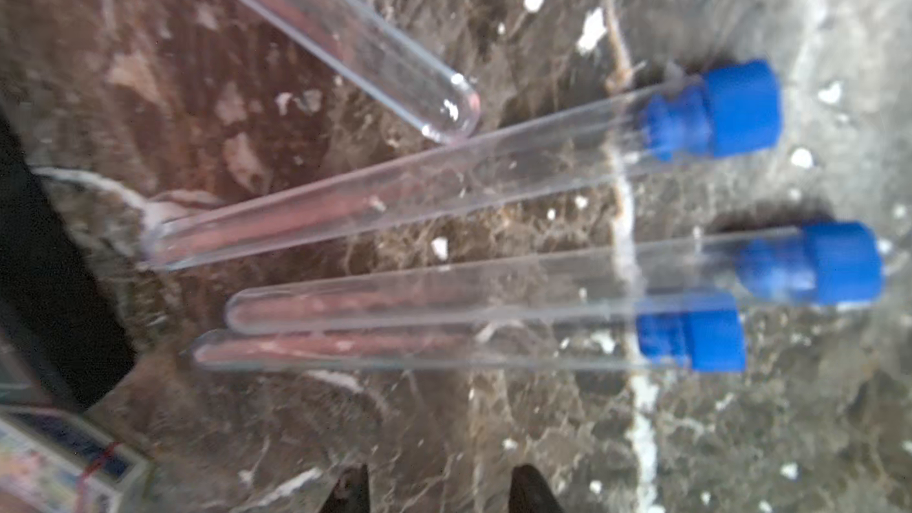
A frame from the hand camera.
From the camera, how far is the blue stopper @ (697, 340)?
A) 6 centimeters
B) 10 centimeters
B) 10 centimeters
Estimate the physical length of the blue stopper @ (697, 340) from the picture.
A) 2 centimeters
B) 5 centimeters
A) 2 centimeters
